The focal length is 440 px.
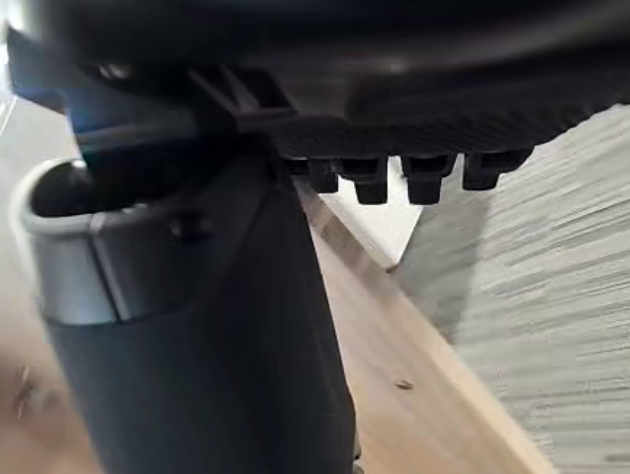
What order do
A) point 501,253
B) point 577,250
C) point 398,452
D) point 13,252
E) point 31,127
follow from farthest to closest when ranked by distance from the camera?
point 501,253 > point 577,250 > point 13,252 > point 31,127 > point 398,452

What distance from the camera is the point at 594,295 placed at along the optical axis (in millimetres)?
938

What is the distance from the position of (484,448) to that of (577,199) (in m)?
1.353

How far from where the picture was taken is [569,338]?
0.897m

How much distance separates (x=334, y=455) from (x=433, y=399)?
65 millimetres

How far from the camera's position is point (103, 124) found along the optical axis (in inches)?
2.28

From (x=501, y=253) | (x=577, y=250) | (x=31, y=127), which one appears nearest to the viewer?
(x=31, y=127)

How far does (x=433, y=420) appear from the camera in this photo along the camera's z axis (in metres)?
0.131

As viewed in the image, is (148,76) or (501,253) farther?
(501,253)

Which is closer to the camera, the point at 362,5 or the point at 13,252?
the point at 362,5

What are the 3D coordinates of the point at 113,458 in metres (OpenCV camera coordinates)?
(-0.028, 0.031, 0.062)

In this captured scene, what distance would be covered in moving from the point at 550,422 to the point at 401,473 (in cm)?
79.5

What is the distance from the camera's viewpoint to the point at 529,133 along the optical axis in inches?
2.66

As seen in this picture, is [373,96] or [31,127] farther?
[31,127]

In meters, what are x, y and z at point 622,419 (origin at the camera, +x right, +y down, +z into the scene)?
(0.550, 0.326, 0.692)

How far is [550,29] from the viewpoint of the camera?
4.9 centimetres

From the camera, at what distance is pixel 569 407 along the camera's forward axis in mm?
776

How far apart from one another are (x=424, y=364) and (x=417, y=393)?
16 millimetres

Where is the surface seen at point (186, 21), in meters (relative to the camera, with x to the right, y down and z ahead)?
(-0.013, -0.022, 0.050)

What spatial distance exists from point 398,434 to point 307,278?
0.358 feet

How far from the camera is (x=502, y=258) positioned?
4.184ft

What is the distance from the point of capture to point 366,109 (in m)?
0.058
